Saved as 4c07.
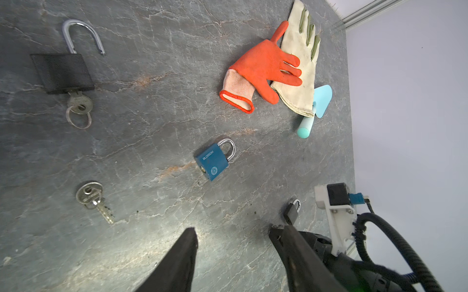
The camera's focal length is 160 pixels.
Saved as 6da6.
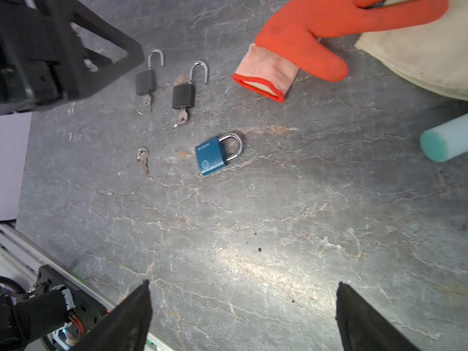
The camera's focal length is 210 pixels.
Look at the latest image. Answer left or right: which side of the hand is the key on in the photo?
left
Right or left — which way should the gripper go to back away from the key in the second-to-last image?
right
